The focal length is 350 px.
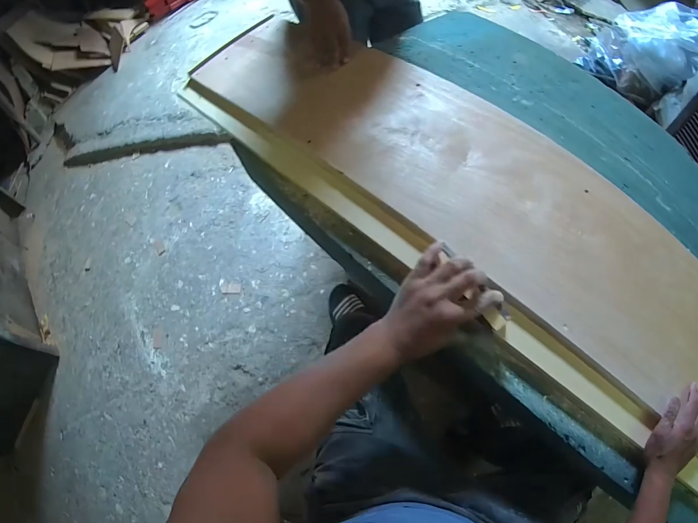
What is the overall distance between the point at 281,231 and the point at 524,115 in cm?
95.9

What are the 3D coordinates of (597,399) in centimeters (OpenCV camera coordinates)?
(34.6, 19.7, 38.1)

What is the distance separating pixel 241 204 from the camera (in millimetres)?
1450

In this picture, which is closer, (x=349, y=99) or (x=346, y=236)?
(x=346, y=236)

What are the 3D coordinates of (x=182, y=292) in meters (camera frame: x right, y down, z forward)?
(-0.694, 0.115, 1.335)

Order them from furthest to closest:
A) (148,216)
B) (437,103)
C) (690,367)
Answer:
(148,216) → (437,103) → (690,367)

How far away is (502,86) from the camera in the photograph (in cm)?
68.1

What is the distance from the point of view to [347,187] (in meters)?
0.563

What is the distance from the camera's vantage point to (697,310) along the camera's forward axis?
0.377 m

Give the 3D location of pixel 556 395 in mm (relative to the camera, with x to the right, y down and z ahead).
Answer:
(295, 195, 419)

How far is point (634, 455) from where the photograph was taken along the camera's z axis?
1.133 feet

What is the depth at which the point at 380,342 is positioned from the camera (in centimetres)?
42.6

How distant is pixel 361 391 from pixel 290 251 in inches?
37.85

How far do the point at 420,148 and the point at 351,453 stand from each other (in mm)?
507

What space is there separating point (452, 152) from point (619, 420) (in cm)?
50.6

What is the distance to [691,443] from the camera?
27.5 cm

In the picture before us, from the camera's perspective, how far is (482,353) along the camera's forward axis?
472mm

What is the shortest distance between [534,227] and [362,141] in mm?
317

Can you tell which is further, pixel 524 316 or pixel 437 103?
pixel 437 103

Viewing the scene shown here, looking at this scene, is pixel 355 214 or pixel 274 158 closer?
pixel 355 214

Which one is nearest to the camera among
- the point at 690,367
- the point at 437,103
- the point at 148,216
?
the point at 690,367

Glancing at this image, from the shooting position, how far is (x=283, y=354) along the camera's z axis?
118.9 centimetres

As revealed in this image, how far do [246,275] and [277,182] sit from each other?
73.4 centimetres
